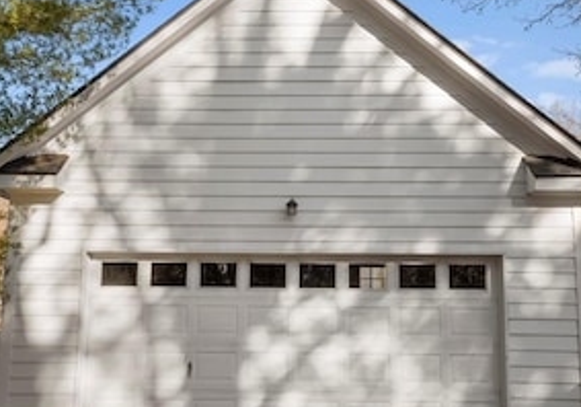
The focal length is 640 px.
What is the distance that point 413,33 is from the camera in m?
8.85

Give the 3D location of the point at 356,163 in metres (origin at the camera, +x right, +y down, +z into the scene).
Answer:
(0.90, -0.55, 8.83)

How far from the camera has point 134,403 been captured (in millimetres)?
8527

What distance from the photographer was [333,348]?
8.58 meters

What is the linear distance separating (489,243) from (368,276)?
1685 millimetres

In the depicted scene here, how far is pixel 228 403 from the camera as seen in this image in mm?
8485

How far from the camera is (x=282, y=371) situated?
336 inches

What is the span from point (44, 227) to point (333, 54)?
15.2 ft

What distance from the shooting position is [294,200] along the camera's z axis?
8.72 m

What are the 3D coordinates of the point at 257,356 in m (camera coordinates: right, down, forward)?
(-0.43, 2.03, 8.54)

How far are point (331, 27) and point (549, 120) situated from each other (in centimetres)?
325

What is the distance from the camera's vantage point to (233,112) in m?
8.92

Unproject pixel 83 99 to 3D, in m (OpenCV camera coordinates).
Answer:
(-2.83, -1.42, 8.81)

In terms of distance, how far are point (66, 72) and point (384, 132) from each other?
13.7 ft

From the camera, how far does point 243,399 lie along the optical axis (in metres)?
8.49

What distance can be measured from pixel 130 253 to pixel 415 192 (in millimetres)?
3966

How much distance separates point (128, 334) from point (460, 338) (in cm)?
447

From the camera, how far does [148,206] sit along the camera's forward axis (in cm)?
875
